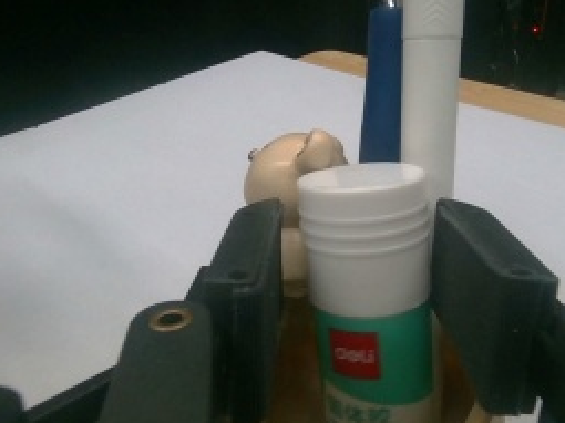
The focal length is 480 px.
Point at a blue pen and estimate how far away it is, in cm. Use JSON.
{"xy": [382, 80], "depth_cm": 11.1}
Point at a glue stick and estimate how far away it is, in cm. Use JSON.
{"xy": [364, 308], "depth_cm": 8.4}
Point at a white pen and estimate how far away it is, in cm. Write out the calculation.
Location: (435, 56)
Edges: (402, 70), (459, 70)
Size in the image = 459 - 402 = 57 px
Actual size ≈ 1.2 cm
Depth = focal length * actual size / size in the image = 480 * 1.2 / 57 = 10.1 cm
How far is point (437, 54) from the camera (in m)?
0.101
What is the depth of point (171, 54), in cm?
107.6
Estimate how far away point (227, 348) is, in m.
0.062
